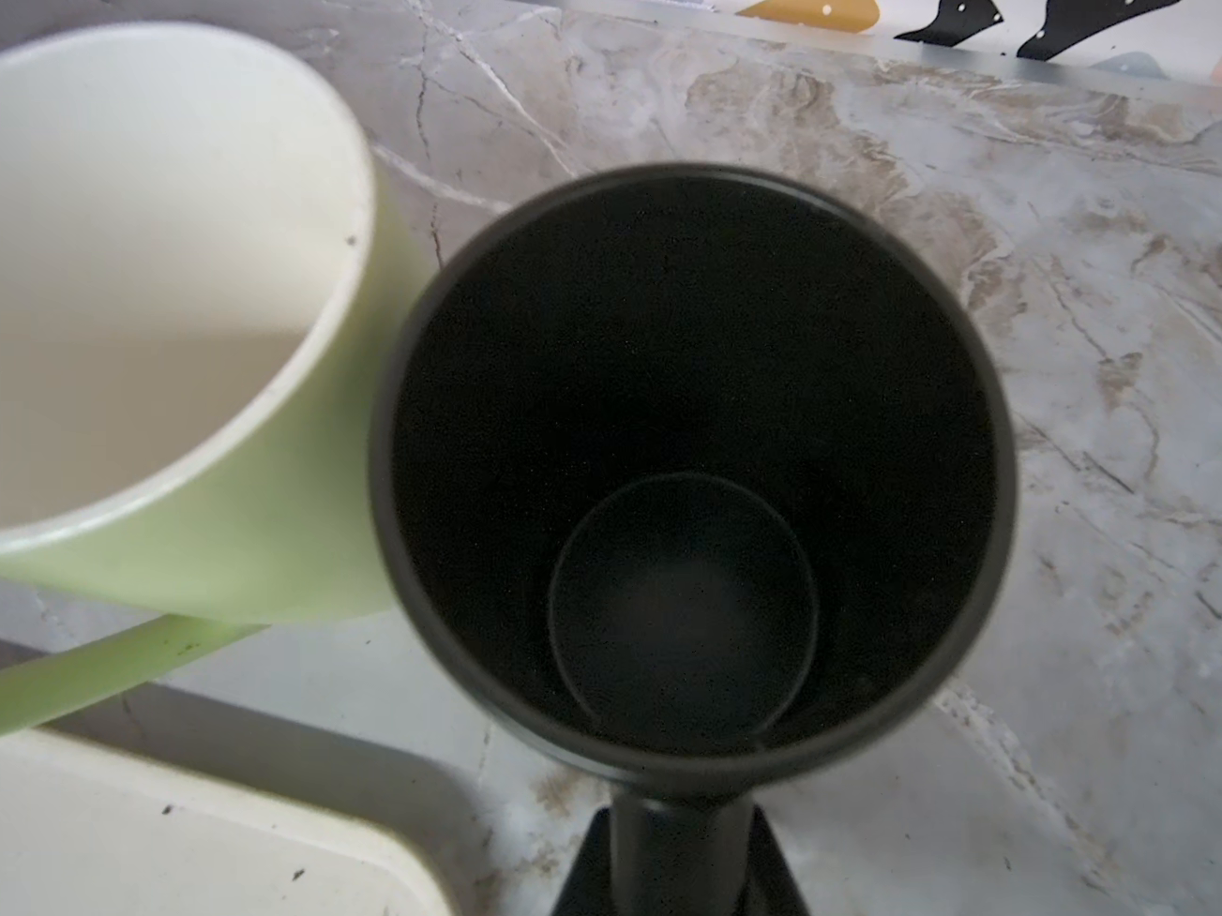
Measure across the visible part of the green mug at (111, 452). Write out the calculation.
Real span ≈ 11.4 cm
Endpoints: (111, 26), (111, 694)
Span in pixels = 694 − 26 = 668 px
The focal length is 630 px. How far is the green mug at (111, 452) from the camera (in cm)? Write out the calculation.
Distance = focal length × real span ÷ span in pixels = 630 × 11.4 ÷ 668 = 10.8 cm
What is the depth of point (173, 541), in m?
0.082
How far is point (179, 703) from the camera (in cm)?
16.4
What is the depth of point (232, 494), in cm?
8.1
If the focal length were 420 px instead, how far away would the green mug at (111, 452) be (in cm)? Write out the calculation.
Distance = focal length × real span ÷ span in pixels = 420 × 11.4 ÷ 668 = 7.2 cm
